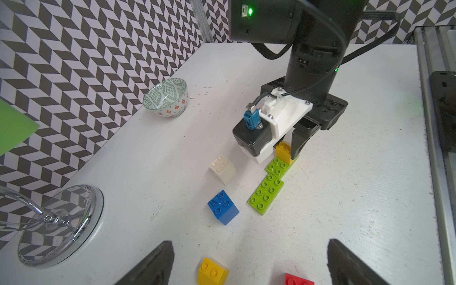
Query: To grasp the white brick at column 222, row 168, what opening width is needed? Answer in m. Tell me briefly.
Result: Roughly 0.032m.
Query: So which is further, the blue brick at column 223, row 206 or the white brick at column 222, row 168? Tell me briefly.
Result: the white brick
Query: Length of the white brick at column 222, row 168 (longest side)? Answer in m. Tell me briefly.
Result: Approximately 0.046m.
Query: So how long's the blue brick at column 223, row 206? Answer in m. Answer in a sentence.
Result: I'd guess 0.044m.
